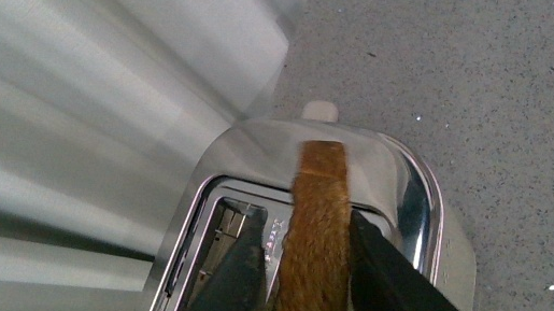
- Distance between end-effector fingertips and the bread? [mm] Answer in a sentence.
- Measured from the fingertips, the bread is 13 millimetres away.
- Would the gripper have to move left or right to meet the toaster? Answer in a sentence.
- The lateral correction needed for the toaster is to the right.
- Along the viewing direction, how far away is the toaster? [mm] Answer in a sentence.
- The camera is separated from the toaster by 196 millimetres.
